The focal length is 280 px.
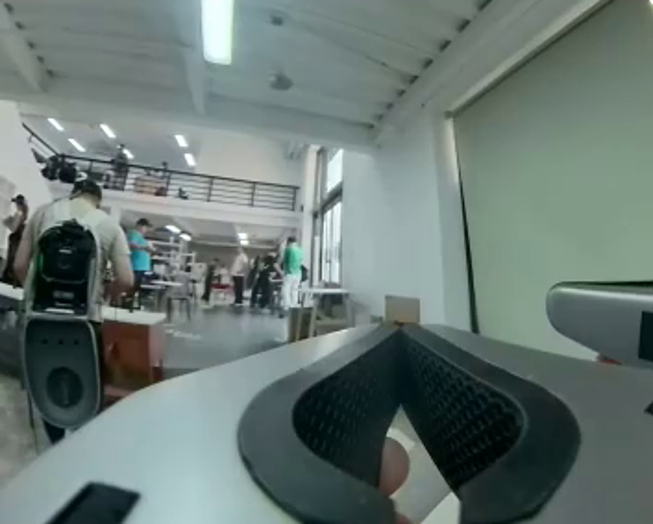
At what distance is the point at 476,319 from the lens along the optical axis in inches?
77.61

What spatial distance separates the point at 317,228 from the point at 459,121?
11.658 ft

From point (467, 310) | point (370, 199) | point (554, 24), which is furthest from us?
point (370, 199)

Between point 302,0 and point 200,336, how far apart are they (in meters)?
4.03

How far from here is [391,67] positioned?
74.20 inches

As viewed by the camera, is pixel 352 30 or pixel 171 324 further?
pixel 171 324

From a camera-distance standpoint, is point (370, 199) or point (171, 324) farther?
point (171, 324)

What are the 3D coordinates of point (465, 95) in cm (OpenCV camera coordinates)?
(105.9, -127.9, 172.4)

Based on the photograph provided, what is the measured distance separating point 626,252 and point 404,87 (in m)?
2.19

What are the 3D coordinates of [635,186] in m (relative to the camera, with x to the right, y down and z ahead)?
(1.381, -0.247, 0.756)

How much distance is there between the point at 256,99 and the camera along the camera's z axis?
2.53m

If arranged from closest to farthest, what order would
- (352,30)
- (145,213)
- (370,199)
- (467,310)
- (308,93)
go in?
1. (352,30)
2. (467,310)
3. (308,93)
4. (370,199)
5. (145,213)

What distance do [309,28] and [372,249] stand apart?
90.79 inches

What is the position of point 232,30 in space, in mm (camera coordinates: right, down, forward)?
(-631, -1272, 1275)

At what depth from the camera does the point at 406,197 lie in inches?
95.92

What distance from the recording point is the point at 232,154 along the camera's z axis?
16.852 feet

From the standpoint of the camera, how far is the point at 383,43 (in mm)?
1623

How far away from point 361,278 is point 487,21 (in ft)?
9.79

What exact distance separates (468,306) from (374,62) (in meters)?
2.11

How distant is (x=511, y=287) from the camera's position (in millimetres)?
1612

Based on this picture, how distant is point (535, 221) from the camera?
54.02 inches

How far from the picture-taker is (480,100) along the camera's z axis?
65.47 inches

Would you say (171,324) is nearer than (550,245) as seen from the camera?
No
